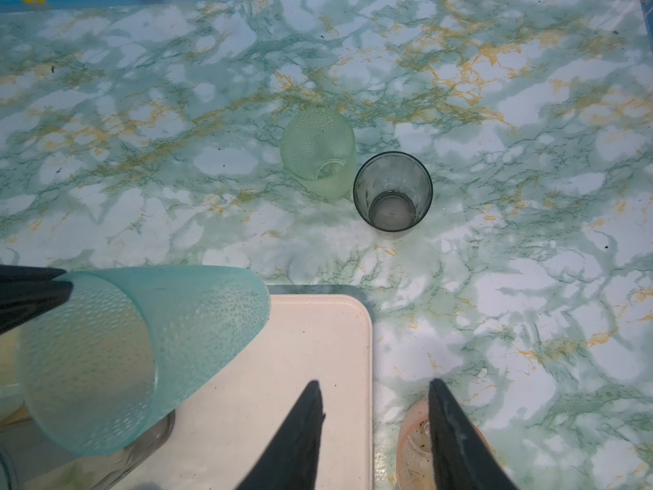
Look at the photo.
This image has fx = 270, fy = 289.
Can you tell how far the point at (x=483, y=55) is from the camera?
(A) 6.2 inches (B) 2.9 inches (C) 29.1 inches (D) 13.4 inches
(D) 13.4 inches
From where this photo was taken, how far away is the point at (x=562, y=58)?
(A) 49.9 inches (B) 12.6 inches (C) 25.1 inches
(B) 12.6 inches
What's the range from the camera to the point at (x=577, y=329)?
(A) 10.1 inches (B) 7.1 inches (C) 20.3 inches (D) 14.3 inches
(A) 10.1 inches
Please report the distance between the lens and the point at (x=472, y=318).
(A) 11.1 inches (B) 5.4 inches (C) 3.7 inches (D) 7.7 inches
(A) 11.1 inches
